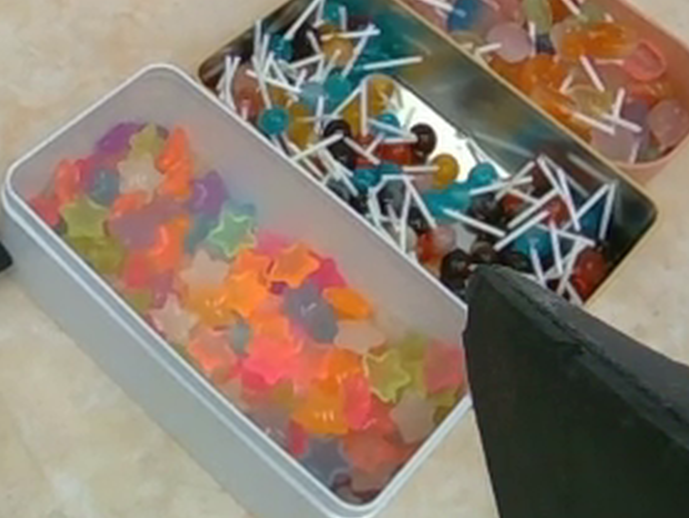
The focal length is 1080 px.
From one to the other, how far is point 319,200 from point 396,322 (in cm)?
6.2

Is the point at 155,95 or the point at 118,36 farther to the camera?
the point at 118,36

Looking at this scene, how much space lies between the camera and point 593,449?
4.51 inches

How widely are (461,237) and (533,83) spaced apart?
0.088 metres

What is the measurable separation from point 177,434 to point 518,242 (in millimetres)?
182

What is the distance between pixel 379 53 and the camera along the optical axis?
0.537 m

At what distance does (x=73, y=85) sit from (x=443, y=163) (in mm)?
182

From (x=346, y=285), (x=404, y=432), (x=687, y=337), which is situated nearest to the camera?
(x=404, y=432)

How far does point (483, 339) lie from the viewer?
0.148 metres

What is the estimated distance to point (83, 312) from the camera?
0.417 meters

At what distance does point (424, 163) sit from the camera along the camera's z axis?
52.1 cm

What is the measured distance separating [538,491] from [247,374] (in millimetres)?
321

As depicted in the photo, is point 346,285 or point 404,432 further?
point 346,285

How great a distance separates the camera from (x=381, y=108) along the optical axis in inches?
20.66

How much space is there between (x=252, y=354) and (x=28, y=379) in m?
0.092

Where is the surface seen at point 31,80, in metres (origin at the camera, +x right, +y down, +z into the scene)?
(-0.153, -0.086, 0.504)

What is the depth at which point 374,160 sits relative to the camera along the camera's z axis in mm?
507

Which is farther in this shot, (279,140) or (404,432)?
(279,140)

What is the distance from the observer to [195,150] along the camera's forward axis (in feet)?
1.568

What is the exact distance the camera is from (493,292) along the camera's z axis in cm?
14.3

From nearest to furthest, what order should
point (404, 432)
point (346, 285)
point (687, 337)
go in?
point (404, 432), point (346, 285), point (687, 337)

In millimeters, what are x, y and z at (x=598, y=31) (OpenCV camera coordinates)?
(125, -116, 564)

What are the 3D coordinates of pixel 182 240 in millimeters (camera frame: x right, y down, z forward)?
(-71, -8, 462)
